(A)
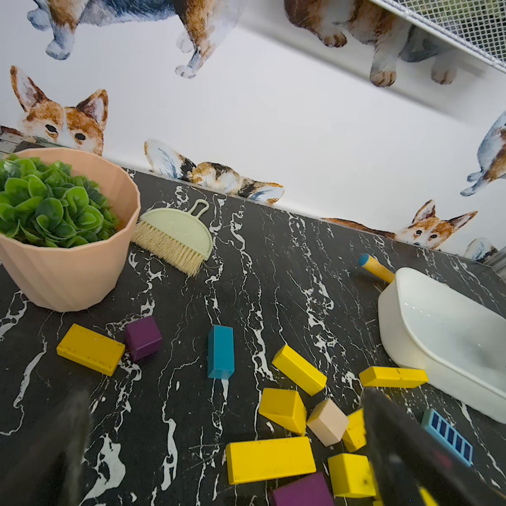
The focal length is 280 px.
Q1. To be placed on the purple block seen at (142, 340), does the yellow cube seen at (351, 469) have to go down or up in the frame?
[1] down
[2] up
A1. 2

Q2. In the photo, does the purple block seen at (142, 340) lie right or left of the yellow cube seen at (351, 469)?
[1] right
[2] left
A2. 2

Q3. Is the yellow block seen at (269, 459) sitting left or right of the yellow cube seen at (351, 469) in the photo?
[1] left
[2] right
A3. 1

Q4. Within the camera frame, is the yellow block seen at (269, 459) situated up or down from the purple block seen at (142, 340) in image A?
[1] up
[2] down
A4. 2

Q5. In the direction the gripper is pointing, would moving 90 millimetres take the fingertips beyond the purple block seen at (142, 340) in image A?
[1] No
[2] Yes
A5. 1

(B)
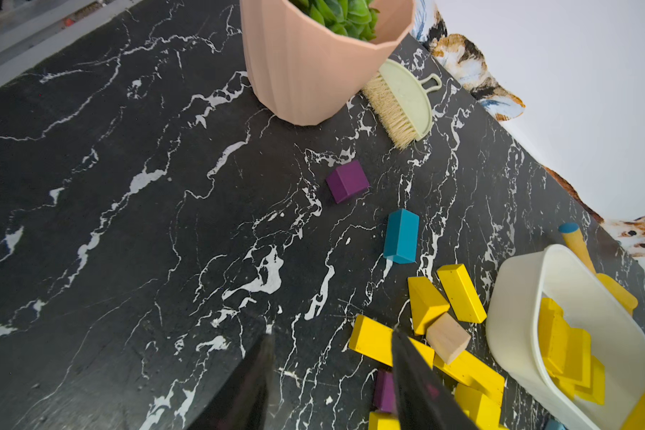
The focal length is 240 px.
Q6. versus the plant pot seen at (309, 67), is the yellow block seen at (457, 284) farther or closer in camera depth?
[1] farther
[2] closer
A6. 1

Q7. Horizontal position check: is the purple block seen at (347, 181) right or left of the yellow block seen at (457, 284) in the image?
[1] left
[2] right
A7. 1

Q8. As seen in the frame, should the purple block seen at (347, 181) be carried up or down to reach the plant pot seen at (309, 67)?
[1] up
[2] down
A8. 1

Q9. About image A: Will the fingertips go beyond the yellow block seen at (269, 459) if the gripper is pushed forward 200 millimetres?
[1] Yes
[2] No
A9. 1

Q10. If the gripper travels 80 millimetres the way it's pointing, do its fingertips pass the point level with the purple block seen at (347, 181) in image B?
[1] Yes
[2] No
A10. 2

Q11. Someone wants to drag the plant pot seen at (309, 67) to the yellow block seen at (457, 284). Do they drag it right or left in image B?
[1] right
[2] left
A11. 1

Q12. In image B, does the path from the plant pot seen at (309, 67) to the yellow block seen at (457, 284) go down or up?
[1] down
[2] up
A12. 1

